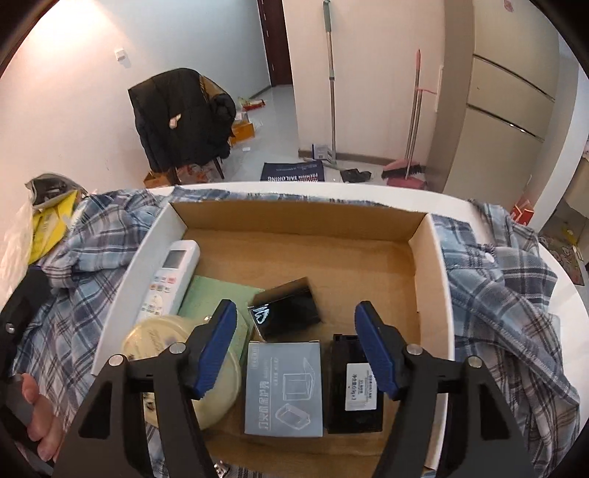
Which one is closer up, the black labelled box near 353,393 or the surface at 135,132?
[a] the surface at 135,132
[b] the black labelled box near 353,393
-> [b]
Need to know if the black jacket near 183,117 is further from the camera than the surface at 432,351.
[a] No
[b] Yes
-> [b]
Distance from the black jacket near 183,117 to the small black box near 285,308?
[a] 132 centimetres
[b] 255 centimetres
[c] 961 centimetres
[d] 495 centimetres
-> [a]
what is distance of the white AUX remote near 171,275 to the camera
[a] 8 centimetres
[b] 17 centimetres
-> [b]
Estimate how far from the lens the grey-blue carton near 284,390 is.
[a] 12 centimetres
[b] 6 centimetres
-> [a]
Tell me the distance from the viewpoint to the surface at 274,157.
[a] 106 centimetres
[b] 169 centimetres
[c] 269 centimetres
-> [b]
